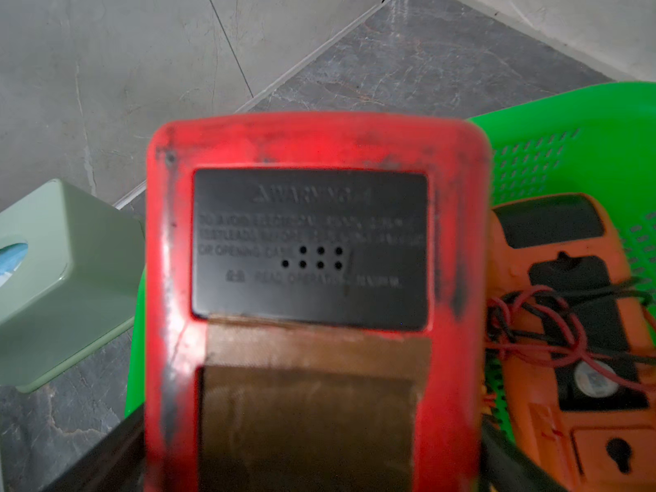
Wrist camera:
For point (209, 189) and point (62, 232), which is farther from the camera? Tell me briefly. Point (62, 232) is deeper.
Estimate the camera's range to point (175, 163). Give it in inches. Roughly is fine. Tell me briefly. 2 inches.
If you measured from the camera, how much farther would point (400, 70) be than point (215, 267)? Give it in inches. Roughly is fine. Tell me briefly. Looks like 11 inches.
i need the depth for the red multimeter near (314, 238)
Give it in inches. Roughly is fine. Tell me briefly. Approximately 2 inches.
